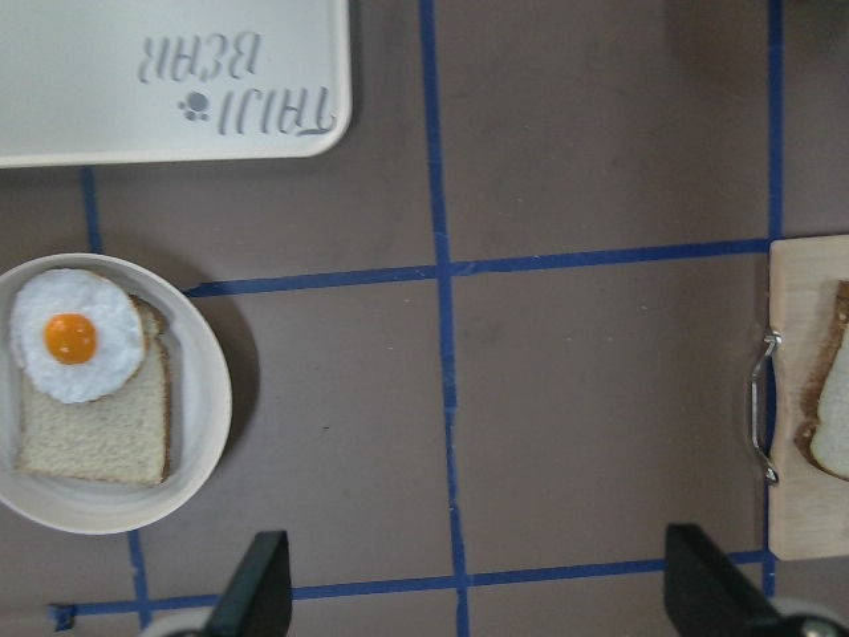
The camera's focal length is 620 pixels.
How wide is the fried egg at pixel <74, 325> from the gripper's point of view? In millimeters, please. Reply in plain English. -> The true width of the fried egg at pixel <74, 325> is 82 millimeters.
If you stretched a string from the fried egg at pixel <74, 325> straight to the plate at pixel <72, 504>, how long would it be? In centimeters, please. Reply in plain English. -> The distance separating the fried egg at pixel <74, 325> and the plate at pixel <72, 504> is roughly 12.8 centimeters.
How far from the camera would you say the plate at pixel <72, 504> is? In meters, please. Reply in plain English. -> Measured from the camera, the plate at pixel <72, 504> is 0.422 meters away.
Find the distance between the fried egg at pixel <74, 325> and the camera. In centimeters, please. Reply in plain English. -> From the viewpoint of this photo, the fried egg at pixel <74, 325> is 39.5 centimeters away.
